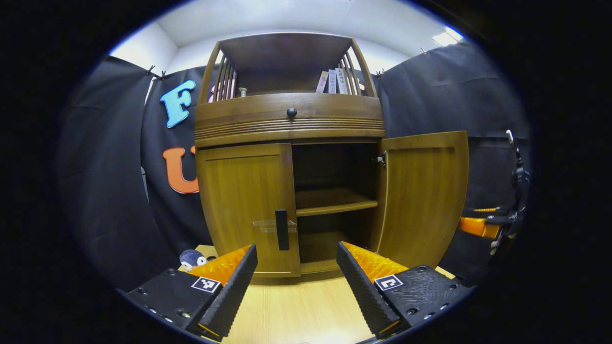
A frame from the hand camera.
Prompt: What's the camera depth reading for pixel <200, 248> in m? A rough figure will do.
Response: About 0.67 metres

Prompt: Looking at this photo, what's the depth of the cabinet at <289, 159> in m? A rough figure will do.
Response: About 0.39 metres

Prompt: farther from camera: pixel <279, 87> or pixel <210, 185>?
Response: Pixel <279, 87>

